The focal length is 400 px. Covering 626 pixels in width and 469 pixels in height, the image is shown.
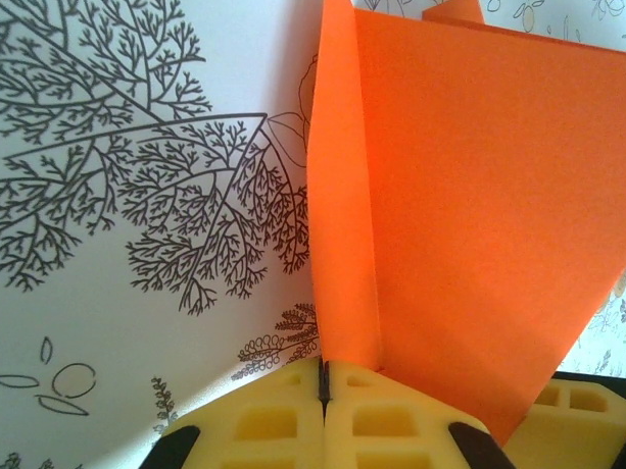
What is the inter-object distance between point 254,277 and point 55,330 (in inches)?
1.66

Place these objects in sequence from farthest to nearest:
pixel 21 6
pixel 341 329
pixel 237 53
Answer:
pixel 341 329
pixel 237 53
pixel 21 6

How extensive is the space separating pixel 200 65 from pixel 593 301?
0.360 ft

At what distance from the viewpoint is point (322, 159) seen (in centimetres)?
9.8

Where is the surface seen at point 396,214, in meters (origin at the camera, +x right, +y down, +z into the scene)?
(0.023, -0.006, 0.110)

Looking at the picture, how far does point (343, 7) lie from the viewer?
0.10 m

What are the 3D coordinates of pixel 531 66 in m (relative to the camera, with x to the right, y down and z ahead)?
(0.051, -0.039, 0.092)

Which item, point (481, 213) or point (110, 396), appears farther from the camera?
point (481, 213)

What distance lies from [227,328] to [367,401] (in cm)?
4.0

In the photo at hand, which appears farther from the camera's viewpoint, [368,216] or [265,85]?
[368,216]

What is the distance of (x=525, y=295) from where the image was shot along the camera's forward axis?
4.13 inches

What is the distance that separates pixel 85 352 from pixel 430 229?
0.09 metres

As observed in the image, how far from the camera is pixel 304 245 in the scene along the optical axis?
4.16 inches

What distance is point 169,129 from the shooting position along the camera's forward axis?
80 millimetres

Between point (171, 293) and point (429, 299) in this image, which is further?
point (429, 299)

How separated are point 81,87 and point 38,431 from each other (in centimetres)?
6.4

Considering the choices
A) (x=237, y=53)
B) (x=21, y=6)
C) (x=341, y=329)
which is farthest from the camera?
(x=341, y=329)

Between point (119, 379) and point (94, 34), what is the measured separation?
2.63 inches

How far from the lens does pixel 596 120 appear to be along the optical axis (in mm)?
90

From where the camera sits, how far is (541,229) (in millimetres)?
99

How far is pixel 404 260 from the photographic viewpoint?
0.11m

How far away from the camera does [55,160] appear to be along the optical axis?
6.9cm

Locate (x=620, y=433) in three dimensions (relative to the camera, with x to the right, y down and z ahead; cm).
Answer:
(8.9, 5.8, 11.3)
